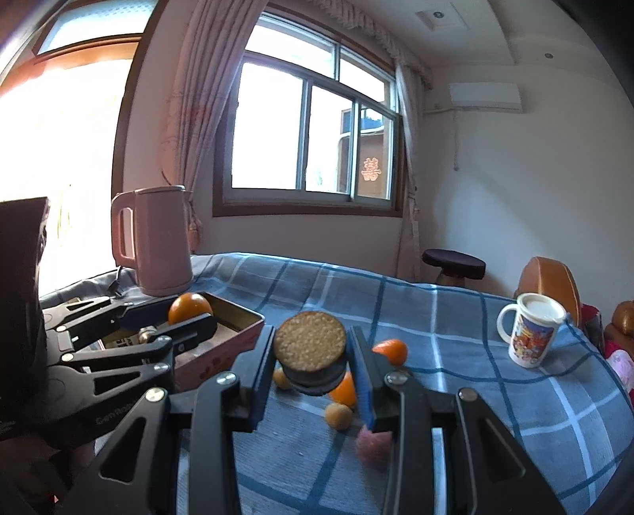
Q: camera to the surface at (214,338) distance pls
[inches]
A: It's roughly 12.8 inches from the lens.
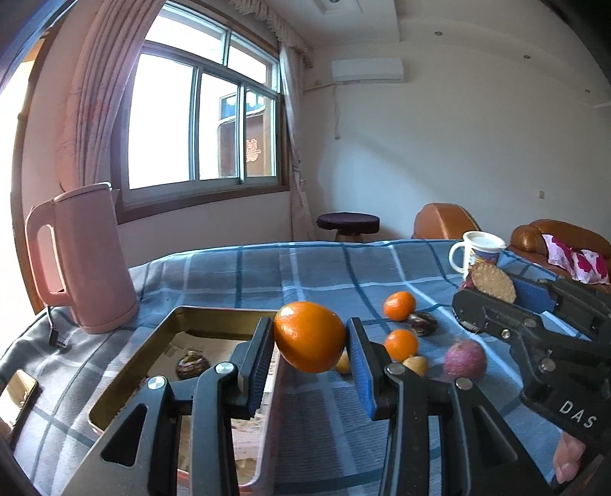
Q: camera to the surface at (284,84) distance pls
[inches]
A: It's roughly 73.3 inches from the lens.
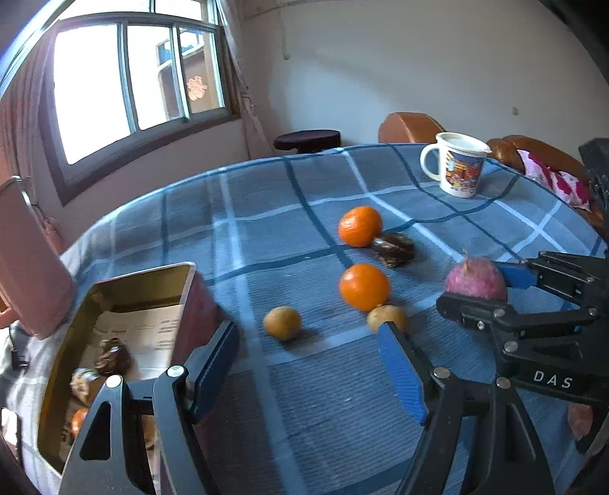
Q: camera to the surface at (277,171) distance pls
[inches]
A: It's roughly 13.5 inches from the lens.
